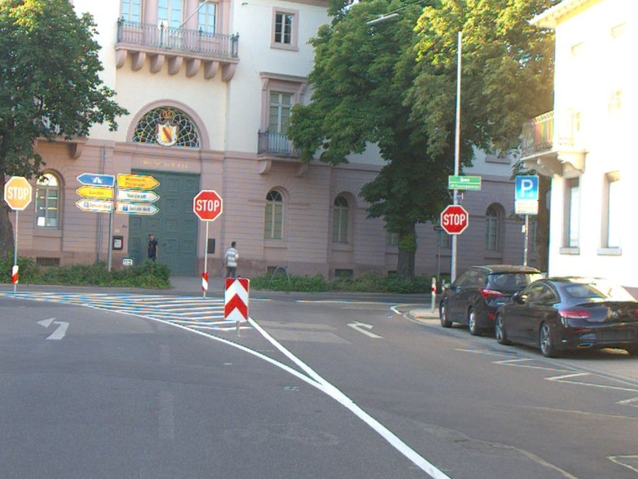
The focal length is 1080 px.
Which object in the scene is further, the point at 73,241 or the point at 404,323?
the point at 73,241

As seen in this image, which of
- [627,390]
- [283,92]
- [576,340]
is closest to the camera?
[627,390]

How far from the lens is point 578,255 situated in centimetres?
3095

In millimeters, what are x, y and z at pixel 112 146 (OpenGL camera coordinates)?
(-8942, 3854, -46227)

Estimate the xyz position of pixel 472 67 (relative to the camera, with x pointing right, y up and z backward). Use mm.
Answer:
(4991, 5333, -35967)

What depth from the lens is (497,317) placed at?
2370 cm

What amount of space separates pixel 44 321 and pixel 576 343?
10.4 metres

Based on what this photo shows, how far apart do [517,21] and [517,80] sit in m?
1.99

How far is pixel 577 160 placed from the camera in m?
30.6

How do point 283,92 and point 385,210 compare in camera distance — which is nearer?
point 385,210

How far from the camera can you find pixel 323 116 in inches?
1817

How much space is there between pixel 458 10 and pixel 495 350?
19717mm

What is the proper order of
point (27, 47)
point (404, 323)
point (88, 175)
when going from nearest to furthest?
point (404, 323) < point (27, 47) < point (88, 175)

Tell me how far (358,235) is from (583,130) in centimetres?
2353

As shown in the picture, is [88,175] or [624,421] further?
[88,175]

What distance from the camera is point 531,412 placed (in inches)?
458

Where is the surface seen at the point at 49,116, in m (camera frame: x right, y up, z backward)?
(-11.40, 4.99, -45.05)

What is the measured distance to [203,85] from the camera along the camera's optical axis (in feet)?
161

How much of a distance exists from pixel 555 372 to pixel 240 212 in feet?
111

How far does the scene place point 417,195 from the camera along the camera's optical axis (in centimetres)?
4675

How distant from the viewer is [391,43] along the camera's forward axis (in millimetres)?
42810

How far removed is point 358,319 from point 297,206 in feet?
77.7

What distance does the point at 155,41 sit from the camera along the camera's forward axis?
47794mm
